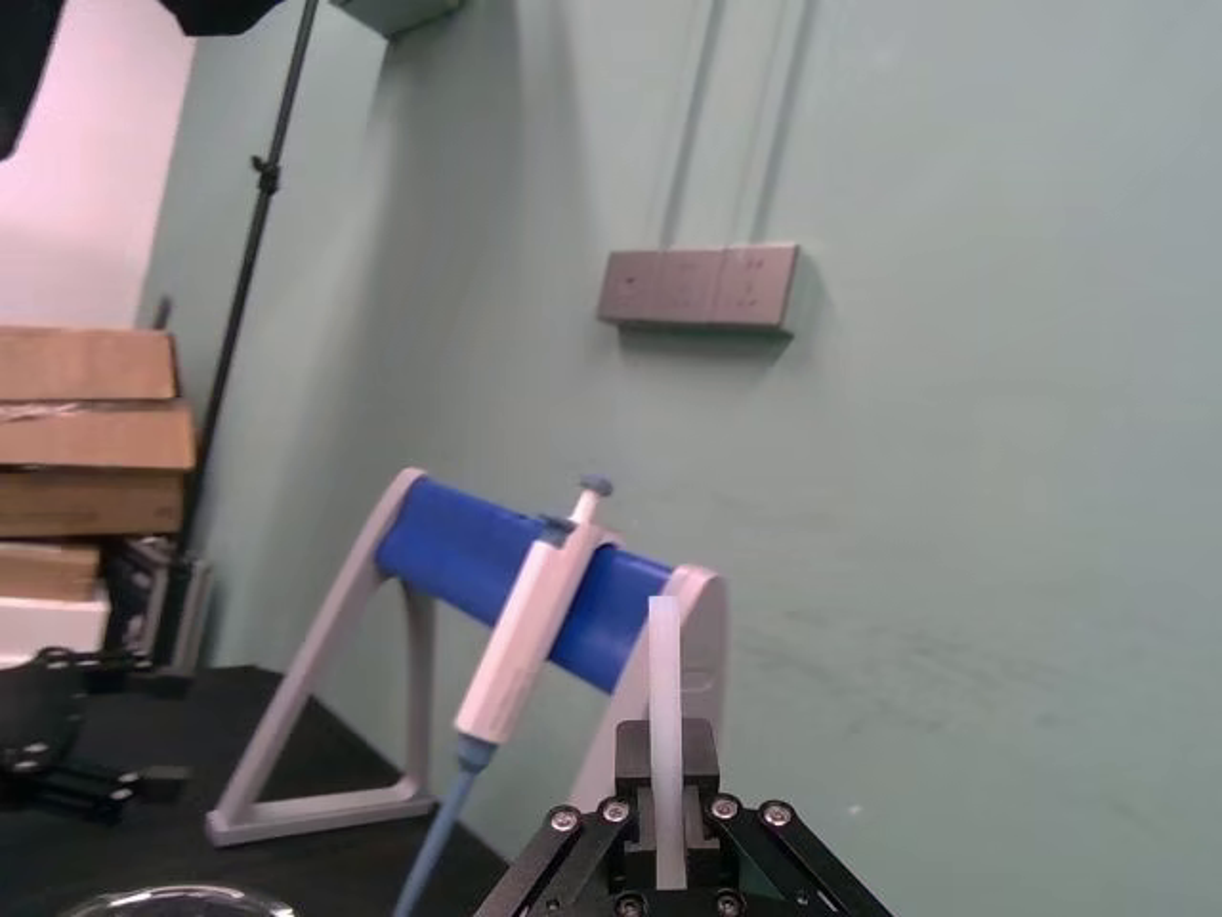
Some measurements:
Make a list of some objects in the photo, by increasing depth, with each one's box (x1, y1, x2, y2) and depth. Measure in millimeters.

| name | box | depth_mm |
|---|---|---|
| white pipette | [393, 478, 613, 917] | 383 |
| wall power socket | [598, 243, 800, 334] | 806 |
| cardboard box | [0, 588, 111, 669] | 1485 |
| cardboard box | [0, 543, 99, 602] | 1532 |
| cardboard box | [0, 329, 195, 537] | 1617 |

